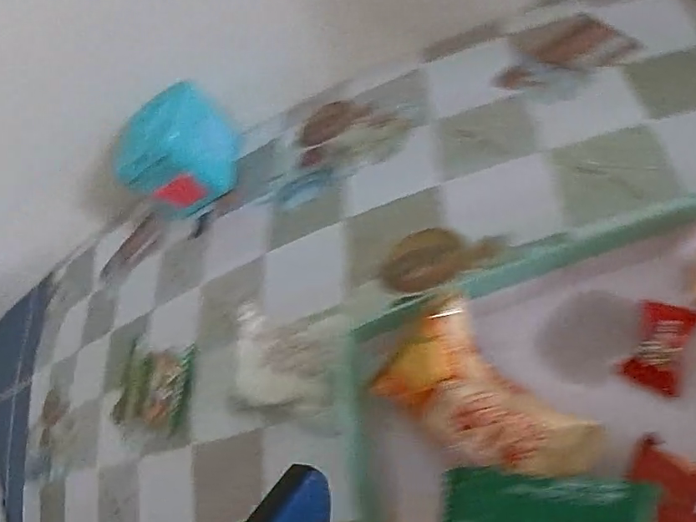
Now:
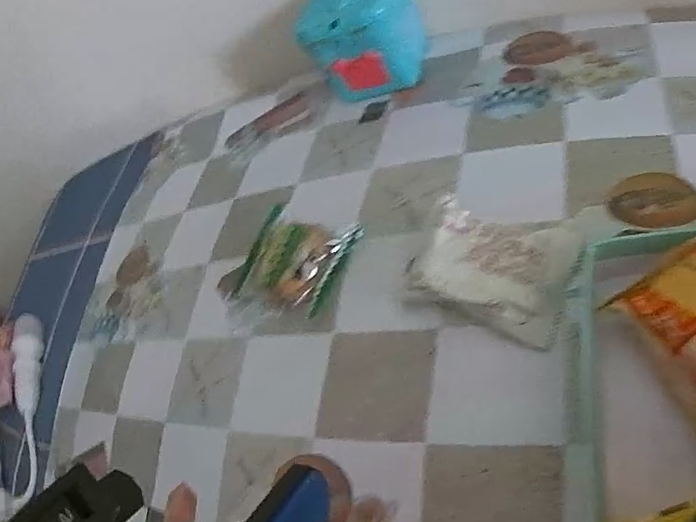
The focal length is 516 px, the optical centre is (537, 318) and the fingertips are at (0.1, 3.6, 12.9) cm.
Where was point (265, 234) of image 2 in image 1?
[130, 366]
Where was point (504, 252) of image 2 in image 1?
[288, 352]
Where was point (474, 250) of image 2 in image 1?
[267, 354]
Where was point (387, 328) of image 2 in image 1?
[227, 434]
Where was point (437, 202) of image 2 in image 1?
[239, 313]
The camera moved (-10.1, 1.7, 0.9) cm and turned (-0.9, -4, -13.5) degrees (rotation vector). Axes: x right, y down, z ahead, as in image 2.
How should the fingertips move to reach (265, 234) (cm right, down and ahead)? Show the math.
In image 1: (130, 366)
Lens distortion: too large to triangulate
Depth by eye ≈ 30.2 cm
Right of the camera ≈ -17.9 cm
Down from the camera ≈ -5.6 cm
From the fingertips = (right, down, depth) − fingertips = (-17.9, -5.6, 30.2) − (0.1, 3.6, 12.9) = (-18.0, -9.2, 17.3) cm
Would closing now pinch that exact spot? no
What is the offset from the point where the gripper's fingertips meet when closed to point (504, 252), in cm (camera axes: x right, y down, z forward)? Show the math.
In image 1: (288, 352)
Lens distortion: too large to triangulate
Depth by eye ≈ 26.0 cm
Right of the camera = (x − centre x) × depth / focal length = (504 − 537) × 26.0 / 516 = -1.7 cm
Down from the camera = (y − centre y) × depth / focal length = (252 − 318) × 26.0 / 516 = -3.3 cm
From the fingertips = (right, down, depth) − fingertips = (-1.7, -3.3, 26.0) − (0.1, 3.6, 12.9) = (-1.8, -6.9, 13.1) cm
Would closing now pinch that exact spot? no
